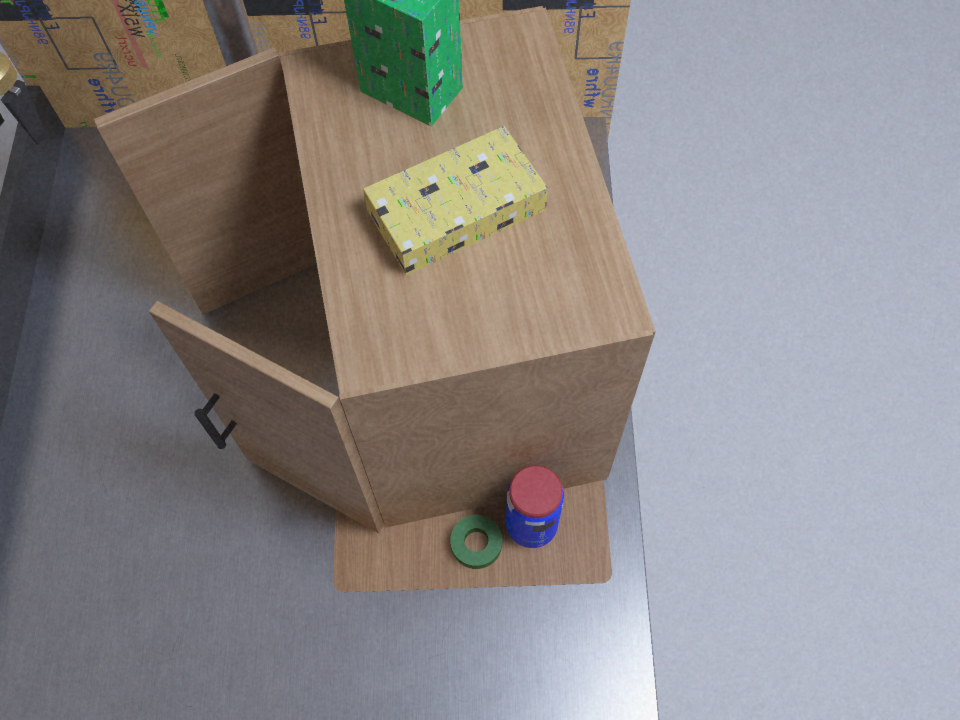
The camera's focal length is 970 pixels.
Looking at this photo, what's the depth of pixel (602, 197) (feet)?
3.3 ft

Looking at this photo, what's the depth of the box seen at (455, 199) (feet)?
3.2 ft

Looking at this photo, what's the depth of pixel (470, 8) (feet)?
4.6 ft

